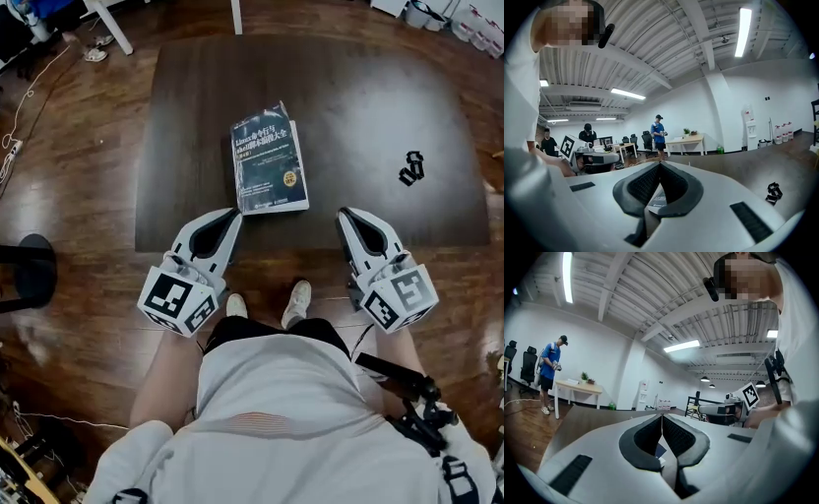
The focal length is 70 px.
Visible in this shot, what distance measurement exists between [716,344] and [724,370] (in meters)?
1.99

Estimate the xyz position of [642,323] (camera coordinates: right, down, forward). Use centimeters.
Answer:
(-63.7, -177.4, 208.8)

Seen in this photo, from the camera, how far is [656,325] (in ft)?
6.18

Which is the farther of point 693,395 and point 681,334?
point 693,395

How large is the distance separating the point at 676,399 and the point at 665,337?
3.55 metres

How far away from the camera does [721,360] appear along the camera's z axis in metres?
2.63

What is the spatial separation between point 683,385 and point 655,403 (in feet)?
8.00

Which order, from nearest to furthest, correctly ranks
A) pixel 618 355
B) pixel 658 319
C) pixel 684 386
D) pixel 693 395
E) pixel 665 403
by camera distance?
pixel 658 319 < pixel 618 355 < pixel 665 403 < pixel 684 386 < pixel 693 395

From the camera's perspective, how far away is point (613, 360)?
7.063 feet

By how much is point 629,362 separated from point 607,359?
728 millimetres

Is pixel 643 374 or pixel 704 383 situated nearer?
pixel 643 374

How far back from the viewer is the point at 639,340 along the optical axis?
2.50m

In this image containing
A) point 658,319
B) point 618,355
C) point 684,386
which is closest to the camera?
point 658,319

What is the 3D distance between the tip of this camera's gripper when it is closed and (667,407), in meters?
3.90

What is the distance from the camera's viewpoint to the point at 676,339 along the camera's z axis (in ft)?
7.18

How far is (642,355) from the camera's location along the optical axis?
2644 millimetres

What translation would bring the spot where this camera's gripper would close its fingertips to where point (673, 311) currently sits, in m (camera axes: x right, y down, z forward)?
(0.273, -1.656, 1.322)

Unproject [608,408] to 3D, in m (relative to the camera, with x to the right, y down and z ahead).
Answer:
(-1.799, 1.035, 2.059)

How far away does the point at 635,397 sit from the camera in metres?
2.66

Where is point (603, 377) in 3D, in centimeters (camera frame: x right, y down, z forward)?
(-181.0, 1.1, 198.5)

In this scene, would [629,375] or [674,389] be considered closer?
[629,375]

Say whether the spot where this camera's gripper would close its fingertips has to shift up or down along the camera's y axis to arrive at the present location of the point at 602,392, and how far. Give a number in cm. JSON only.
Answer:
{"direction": "down", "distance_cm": 41.1}

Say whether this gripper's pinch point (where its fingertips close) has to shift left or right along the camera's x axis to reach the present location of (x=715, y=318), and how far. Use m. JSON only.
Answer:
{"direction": "right", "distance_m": 1.331}

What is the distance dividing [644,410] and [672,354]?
3.03 metres

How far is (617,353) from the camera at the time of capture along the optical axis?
223.1 centimetres

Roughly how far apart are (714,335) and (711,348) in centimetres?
66.9

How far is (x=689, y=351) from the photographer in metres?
3.18
